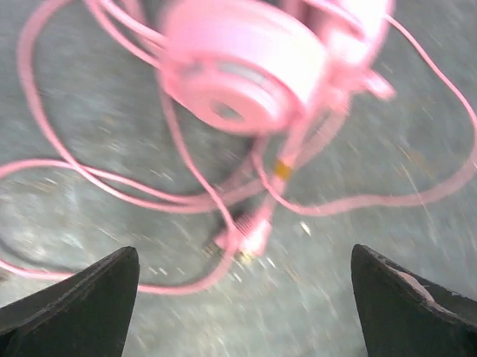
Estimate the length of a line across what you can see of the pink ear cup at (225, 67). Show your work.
True size ~ 9.9 cm
Endpoints: (160, 67), (329, 67)
Size in the image = 329 - 160 = 169 px
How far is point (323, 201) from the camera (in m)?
0.328
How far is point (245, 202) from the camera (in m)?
0.305
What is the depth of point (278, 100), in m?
0.217
